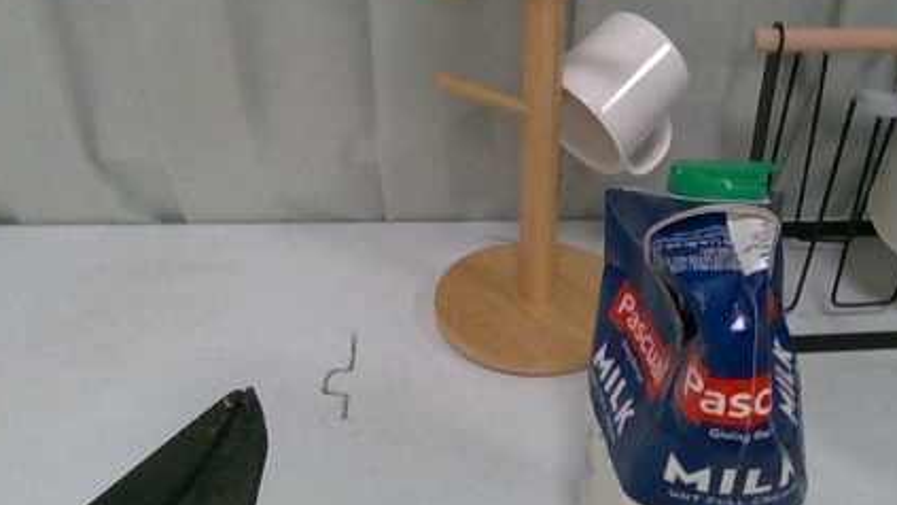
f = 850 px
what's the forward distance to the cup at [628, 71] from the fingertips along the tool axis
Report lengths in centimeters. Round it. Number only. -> 36
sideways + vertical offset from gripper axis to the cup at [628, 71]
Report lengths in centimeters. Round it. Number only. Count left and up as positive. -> -5, -9
